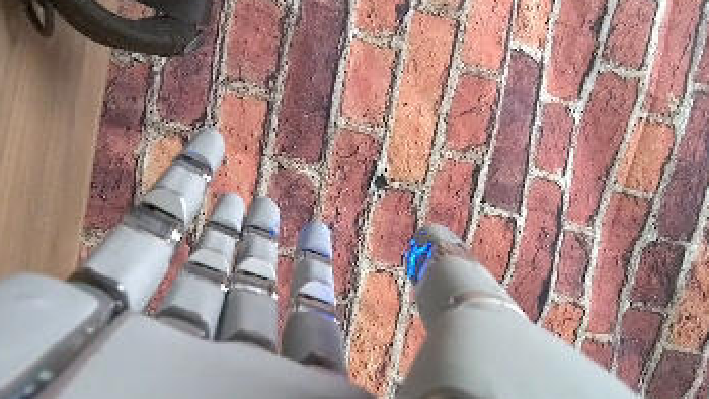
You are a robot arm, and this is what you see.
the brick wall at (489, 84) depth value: 60.0 centimeters
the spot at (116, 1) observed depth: 31.7 centimeters
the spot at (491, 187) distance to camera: 61.2 centimeters
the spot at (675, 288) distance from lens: 70.6 centimeters
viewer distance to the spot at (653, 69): 66.7 centimeters
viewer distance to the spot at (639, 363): 71.4 centimeters
